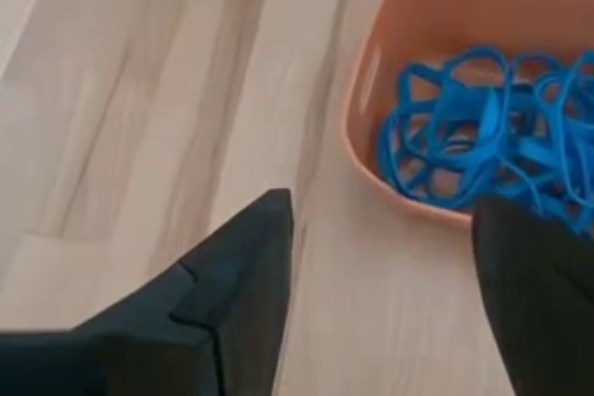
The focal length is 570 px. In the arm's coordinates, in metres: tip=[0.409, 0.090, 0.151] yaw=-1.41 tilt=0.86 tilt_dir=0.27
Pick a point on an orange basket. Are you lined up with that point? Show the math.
Orange basket: at (446, 13)
Going straight down, the gripper lands at: (396, 330)
Gap right in the image ~ 0.031 m
Gap up in the image ~ 0.134 m
Image right, in the arm's axes = (cos(yaw), sin(yaw)) = (cos(-1.41), sin(-1.41)) = (0.160, -0.987)
Image up, in the arm's axes = (-sin(yaw), cos(yaw)) = (0.987, 0.160)
Move = gap right * image right + gap up * image up = 0.031 * (0.160, -0.987) + 0.134 * (0.987, 0.160) = (0.137, -0.009) m
Target = tip + move = (0.409, 0.090) + (0.137, -0.009) = (0.546, 0.081) m
Length of the move = sqrt(0.137**2 + (-0.009)**2) = 0.137 m
Lined up (within 0.02 m)? 0.137 >= 0.02, so no
